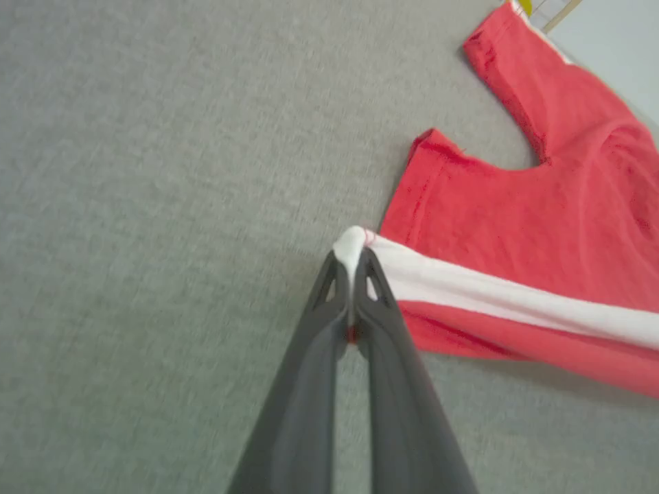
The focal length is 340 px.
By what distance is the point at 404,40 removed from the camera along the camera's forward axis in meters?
0.22

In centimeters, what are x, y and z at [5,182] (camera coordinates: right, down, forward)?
(-11.3, -2.3, 11.5)

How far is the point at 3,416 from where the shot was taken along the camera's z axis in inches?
4.10

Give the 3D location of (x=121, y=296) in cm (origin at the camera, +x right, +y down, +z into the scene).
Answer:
(-7.3, 1.7, 12.1)

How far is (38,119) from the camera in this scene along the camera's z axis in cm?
12.4

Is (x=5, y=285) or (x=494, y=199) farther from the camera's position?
(x=494, y=199)

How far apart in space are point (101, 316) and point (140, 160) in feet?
0.20

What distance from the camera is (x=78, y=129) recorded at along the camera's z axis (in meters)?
0.13

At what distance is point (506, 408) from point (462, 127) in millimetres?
162

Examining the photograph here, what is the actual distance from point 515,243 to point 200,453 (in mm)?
186

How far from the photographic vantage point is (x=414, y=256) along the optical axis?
0.15 metres

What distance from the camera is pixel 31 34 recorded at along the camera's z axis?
0.430 ft

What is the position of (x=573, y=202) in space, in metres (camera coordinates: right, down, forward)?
(0.162, -0.030, 0.217)

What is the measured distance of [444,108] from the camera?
20.7cm

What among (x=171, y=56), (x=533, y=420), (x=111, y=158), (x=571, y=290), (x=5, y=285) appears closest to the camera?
(x=5, y=285)

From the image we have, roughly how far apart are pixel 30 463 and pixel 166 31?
0.580ft

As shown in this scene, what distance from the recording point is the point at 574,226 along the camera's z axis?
211 millimetres

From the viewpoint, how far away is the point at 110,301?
11.9cm

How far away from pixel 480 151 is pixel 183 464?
0.22m

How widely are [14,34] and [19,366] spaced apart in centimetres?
12.9

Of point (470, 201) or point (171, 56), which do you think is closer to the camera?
point (171, 56)

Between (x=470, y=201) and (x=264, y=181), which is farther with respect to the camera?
(x=470, y=201)

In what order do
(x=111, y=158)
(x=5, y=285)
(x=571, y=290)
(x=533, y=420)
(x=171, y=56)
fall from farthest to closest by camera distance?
(x=571, y=290) > (x=533, y=420) > (x=171, y=56) > (x=111, y=158) > (x=5, y=285)
